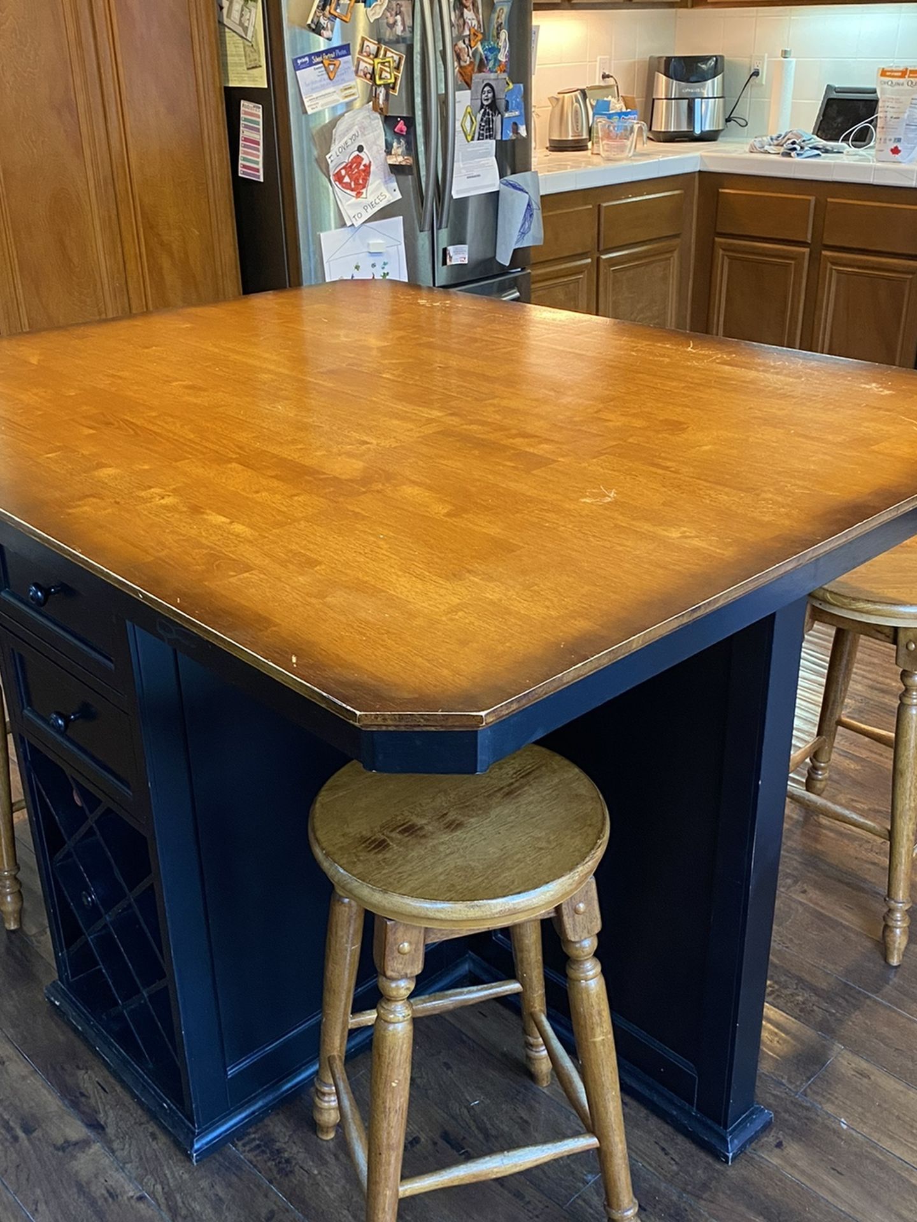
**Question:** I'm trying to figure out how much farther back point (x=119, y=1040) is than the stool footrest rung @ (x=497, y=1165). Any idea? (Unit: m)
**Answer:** 0.40m.

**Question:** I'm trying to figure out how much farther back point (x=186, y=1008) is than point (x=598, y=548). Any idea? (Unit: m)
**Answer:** 0.38m.

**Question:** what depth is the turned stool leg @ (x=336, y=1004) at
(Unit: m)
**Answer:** 2.37m.

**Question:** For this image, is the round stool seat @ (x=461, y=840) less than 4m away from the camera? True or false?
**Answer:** True.

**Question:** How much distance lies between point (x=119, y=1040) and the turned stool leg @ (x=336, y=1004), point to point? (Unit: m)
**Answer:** 0.47m.

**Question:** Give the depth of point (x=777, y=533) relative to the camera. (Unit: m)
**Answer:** 2.07m.

